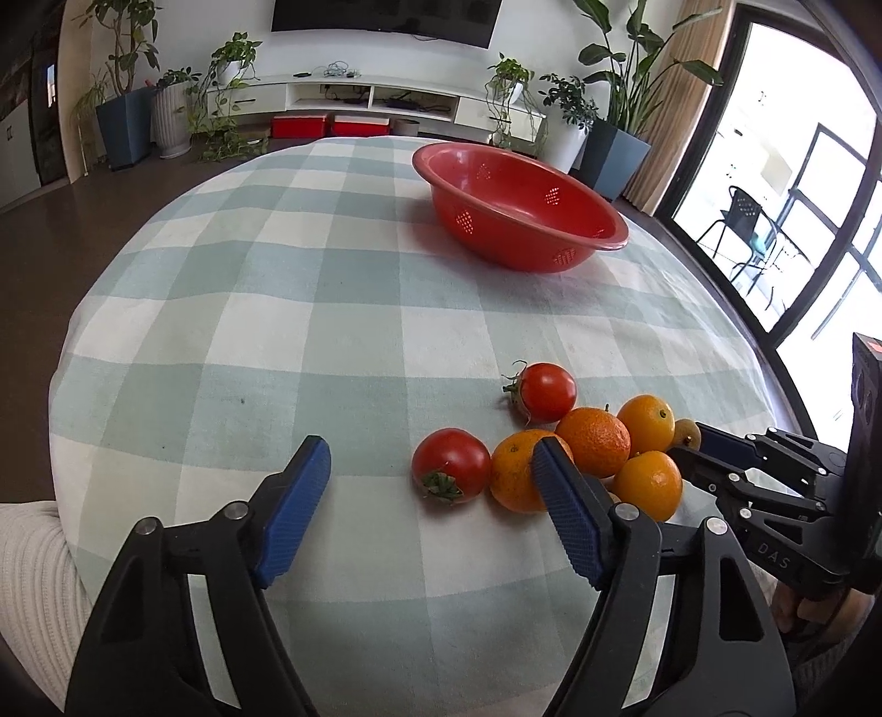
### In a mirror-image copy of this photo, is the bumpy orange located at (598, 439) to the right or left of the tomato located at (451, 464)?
left

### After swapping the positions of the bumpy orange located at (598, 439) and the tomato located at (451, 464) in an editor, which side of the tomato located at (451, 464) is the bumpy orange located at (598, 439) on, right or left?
left

